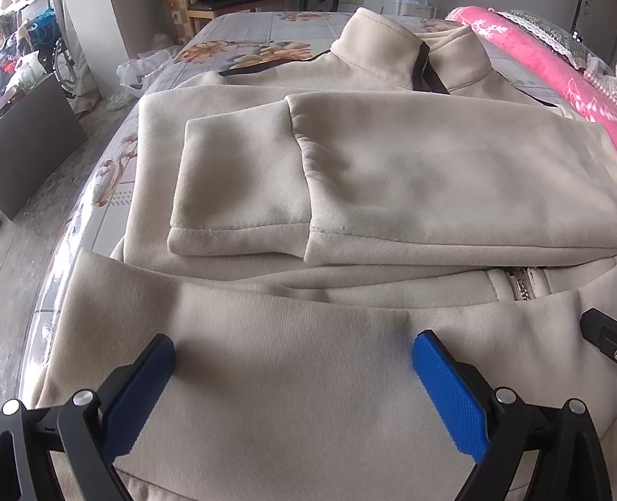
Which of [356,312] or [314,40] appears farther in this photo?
[314,40]

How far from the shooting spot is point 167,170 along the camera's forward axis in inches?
5.98

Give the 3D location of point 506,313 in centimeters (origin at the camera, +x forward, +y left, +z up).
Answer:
(10.9, -8.9, -2.8)

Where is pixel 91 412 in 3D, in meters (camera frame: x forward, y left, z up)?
(0.054, 0.058, -0.044)

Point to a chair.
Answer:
(245, 1)

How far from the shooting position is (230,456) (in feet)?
0.274

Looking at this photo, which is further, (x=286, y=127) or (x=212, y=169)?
(x=286, y=127)

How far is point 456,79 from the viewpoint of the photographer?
230 mm

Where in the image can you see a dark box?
[21,140]

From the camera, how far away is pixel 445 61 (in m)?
0.230

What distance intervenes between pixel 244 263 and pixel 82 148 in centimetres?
140.7

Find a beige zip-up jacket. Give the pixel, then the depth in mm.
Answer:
(388, 179), 156 mm

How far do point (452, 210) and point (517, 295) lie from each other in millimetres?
56

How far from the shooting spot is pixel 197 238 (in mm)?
119

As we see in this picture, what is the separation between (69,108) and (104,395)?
145.1cm

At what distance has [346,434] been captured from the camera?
0.090 metres

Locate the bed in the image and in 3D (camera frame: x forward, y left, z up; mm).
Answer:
(243, 39), at (339, 89, 304)

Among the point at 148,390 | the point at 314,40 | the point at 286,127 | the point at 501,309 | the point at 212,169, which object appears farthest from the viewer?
the point at 314,40

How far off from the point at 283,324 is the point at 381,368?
0.041 m

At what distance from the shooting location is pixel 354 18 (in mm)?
215

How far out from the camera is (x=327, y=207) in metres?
0.124

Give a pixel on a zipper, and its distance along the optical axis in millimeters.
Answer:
(521, 285), 123 millimeters
